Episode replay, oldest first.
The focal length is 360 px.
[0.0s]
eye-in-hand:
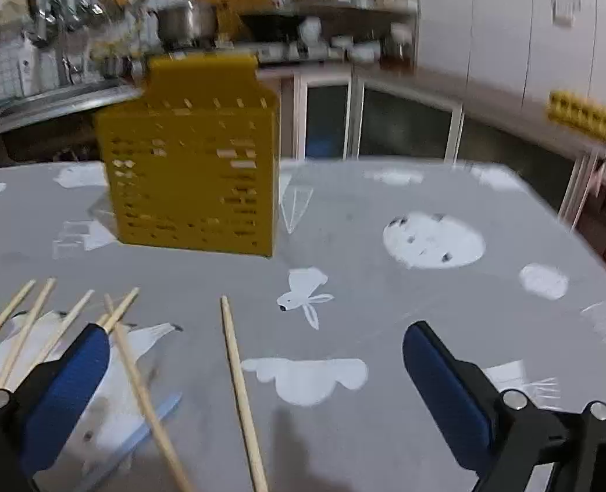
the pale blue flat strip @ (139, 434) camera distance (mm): 171
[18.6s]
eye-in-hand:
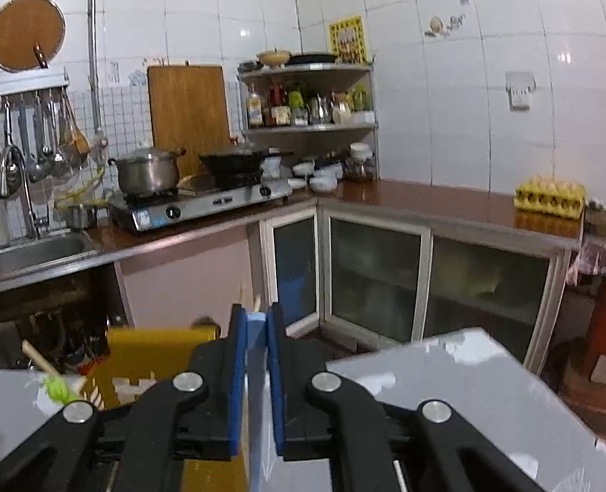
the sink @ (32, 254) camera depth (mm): 989
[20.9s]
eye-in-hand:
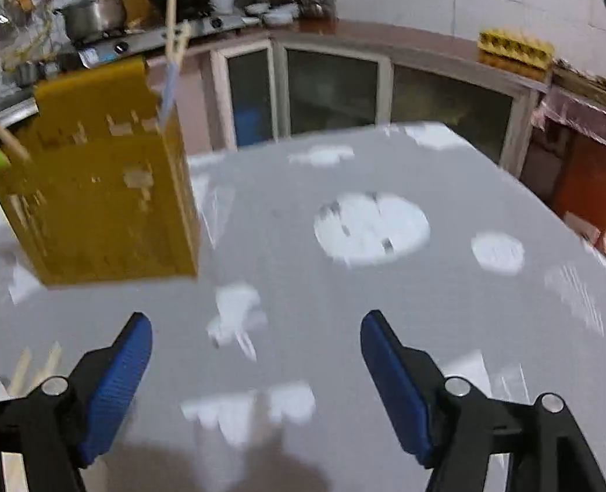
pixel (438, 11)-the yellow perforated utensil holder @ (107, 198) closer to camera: yellow perforated utensil holder @ (107, 198)
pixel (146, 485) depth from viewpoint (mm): 160
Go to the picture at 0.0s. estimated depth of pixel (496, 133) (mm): 1091
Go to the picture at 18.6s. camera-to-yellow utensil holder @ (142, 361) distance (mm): 302
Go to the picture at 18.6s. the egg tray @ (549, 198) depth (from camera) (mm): 1131
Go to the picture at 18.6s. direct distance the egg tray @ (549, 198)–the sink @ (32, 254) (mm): 1905
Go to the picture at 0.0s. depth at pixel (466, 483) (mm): 157
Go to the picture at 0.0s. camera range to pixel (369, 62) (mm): 1557
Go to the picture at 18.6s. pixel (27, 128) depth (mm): 1085
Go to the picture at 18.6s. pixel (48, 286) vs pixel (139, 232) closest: pixel (48, 286)
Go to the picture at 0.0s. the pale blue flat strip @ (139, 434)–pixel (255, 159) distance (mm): 212
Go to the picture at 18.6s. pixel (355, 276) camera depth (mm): 1608
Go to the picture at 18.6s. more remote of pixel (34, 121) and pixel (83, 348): pixel (83, 348)
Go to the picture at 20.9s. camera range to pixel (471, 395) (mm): 75
